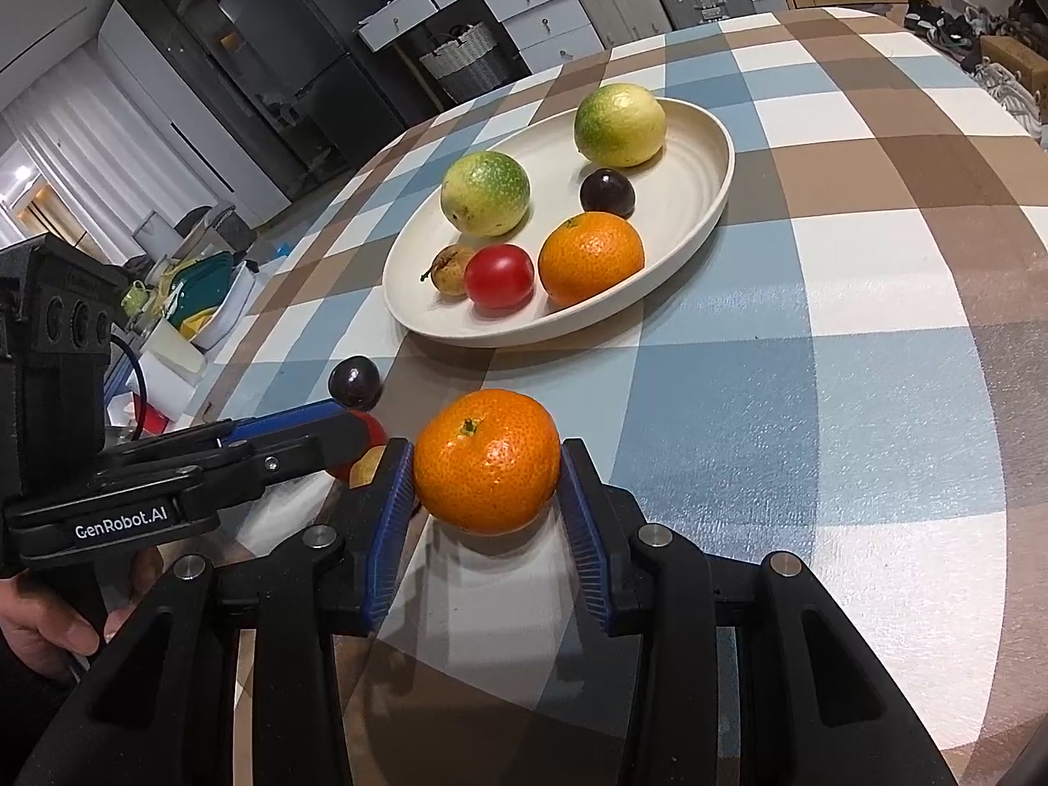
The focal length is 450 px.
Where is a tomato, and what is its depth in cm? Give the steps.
Position in the image: (498, 276)
Edges: (495, 244), (503, 308)
Span in the image = sqrt((503 - 495)^2 + (308 - 244)^2) = 64 px
Physical span: about 2.8 cm
Distance = focal length * physical span / span in the image = 450 * 2.8 / 64 = 19.7 cm
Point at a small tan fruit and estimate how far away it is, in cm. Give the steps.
Position in the image: (445, 273)
Edges: (441, 293), (453, 244)
Span in the image = sqrt((453 - 441)^2 + (293 - 244)^2) = 50 px
Physical span: about 2.5 cm
Distance = focal length * physical span / span in the image = 450 * 2.5 / 50 = 22.5 cm
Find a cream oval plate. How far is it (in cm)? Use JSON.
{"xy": [681, 191], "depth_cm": 19.8}
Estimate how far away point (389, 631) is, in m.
0.13
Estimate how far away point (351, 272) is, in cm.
35.5
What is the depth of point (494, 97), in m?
0.51
